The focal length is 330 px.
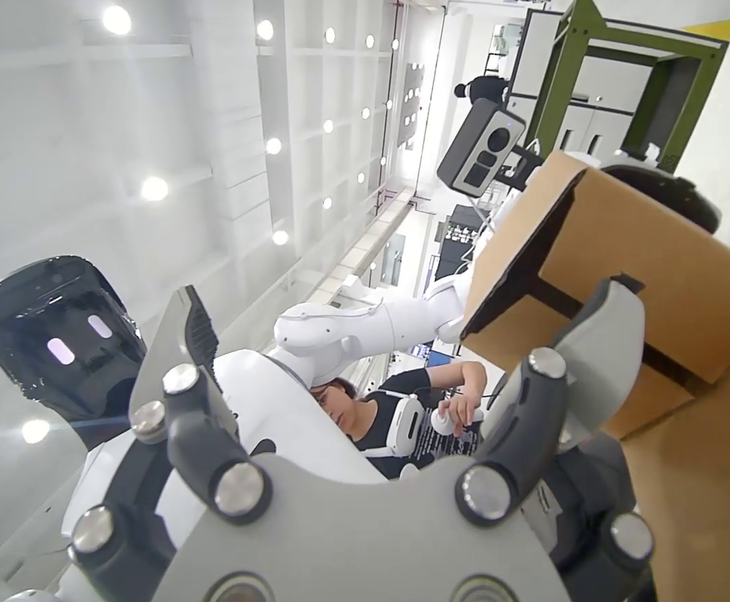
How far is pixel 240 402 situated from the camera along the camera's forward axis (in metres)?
0.400

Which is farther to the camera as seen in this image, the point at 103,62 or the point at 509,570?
the point at 103,62

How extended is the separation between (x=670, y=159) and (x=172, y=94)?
4.761 meters

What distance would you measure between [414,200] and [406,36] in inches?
119.27

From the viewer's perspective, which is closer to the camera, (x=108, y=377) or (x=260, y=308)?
(x=108, y=377)

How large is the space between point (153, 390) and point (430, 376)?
93.7cm

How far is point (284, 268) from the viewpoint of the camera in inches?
219.87

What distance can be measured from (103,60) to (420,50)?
486.8 cm

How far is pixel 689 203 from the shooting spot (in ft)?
0.416

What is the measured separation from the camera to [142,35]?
3143 mm

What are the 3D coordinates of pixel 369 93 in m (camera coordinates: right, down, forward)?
(0.041, -3.800, 5.495)

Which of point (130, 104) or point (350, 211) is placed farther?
point (350, 211)

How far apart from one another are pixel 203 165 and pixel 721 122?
16.363 ft

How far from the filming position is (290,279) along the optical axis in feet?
18.587

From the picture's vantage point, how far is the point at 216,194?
4.456 m

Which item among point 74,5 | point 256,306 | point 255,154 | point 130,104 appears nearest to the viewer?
point 74,5

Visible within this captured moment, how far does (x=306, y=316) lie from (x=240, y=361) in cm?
13.3

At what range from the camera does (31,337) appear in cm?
39.4

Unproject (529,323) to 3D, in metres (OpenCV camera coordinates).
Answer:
(0.067, 0.009, 0.133)

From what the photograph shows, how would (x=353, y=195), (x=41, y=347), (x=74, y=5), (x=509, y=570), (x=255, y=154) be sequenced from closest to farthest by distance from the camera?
1. (x=509, y=570)
2. (x=41, y=347)
3. (x=74, y=5)
4. (x=255, y=154)
5. (x=353, y=195)

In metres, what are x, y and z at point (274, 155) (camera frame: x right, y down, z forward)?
(-1.393, -2.195, 4.706)

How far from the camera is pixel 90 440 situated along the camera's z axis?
1.484ft

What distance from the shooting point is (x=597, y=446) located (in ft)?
2.303
